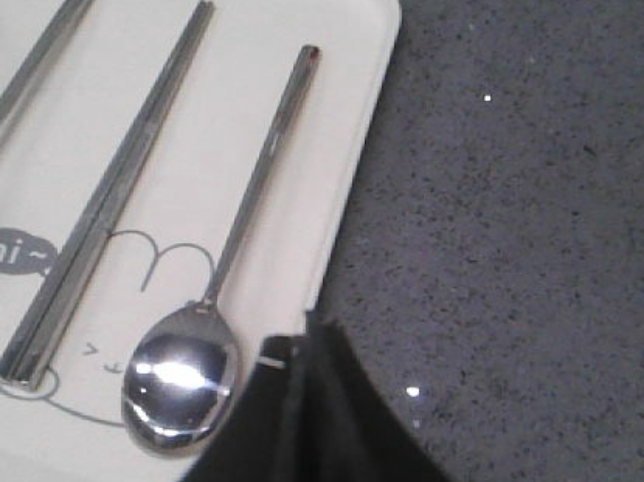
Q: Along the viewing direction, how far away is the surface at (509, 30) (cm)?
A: The depth is 35.4 cm.
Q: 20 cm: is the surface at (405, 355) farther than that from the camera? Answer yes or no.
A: yes
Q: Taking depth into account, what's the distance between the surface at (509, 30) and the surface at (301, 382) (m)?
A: Somewhere around 0.296 m.
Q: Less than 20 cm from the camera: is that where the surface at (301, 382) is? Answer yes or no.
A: yes
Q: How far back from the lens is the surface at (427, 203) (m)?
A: 0.303 m, roughly.
